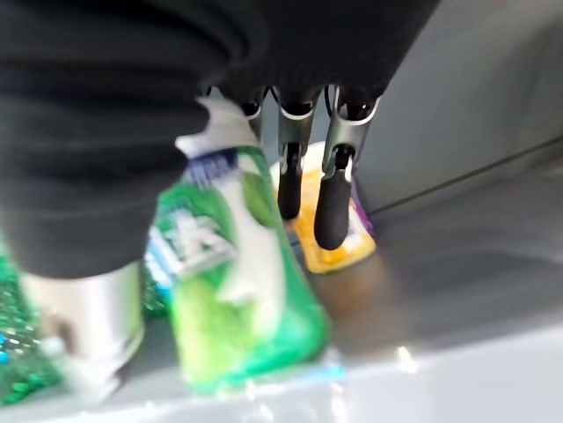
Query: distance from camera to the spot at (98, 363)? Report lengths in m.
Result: Looks like 0.084 m.
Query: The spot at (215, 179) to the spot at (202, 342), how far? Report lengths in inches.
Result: Estimated: 1.8 in.
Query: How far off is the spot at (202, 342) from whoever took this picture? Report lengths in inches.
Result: I'd estimate 3.1 in.
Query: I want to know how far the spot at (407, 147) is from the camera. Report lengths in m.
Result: Roughly 0.327 m from the viewpoint.
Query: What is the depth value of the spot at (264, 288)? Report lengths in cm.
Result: That's 7.9 cm.
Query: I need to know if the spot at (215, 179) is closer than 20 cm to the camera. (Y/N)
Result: Y
